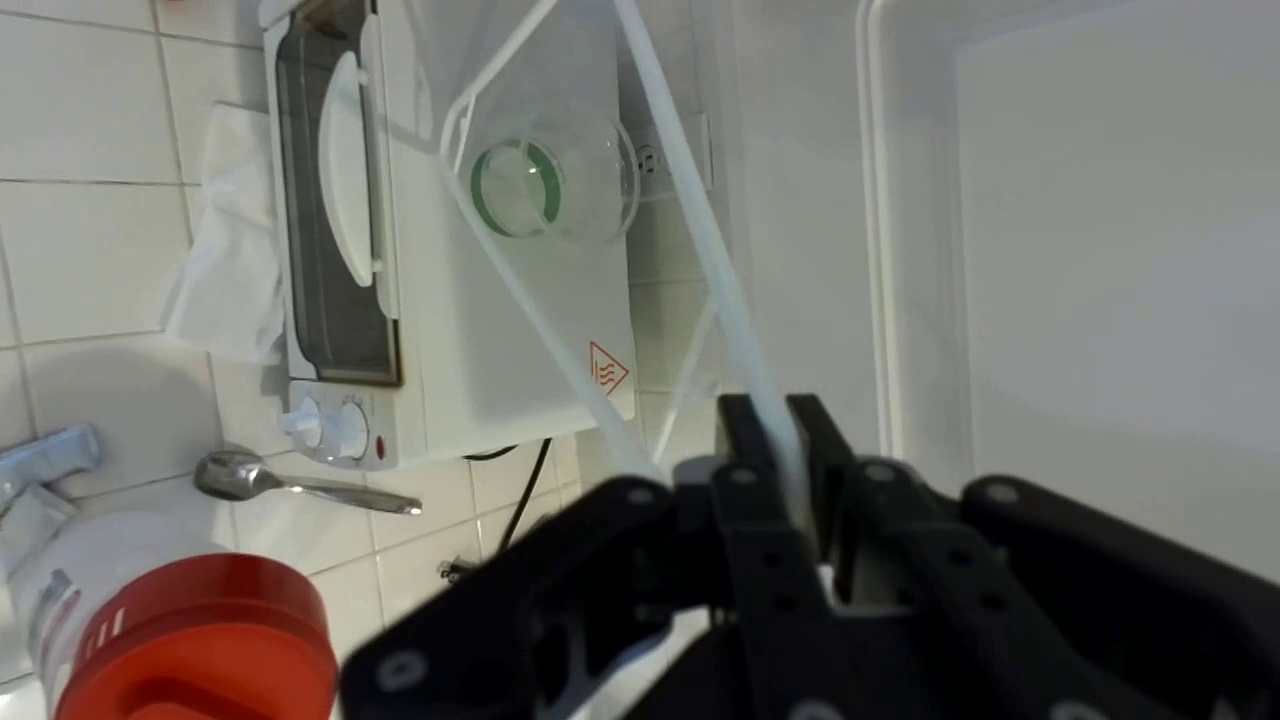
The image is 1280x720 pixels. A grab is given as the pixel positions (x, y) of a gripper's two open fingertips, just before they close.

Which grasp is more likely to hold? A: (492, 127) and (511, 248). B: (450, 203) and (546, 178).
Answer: A

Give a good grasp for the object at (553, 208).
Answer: [[512, 119], [538, 247]]

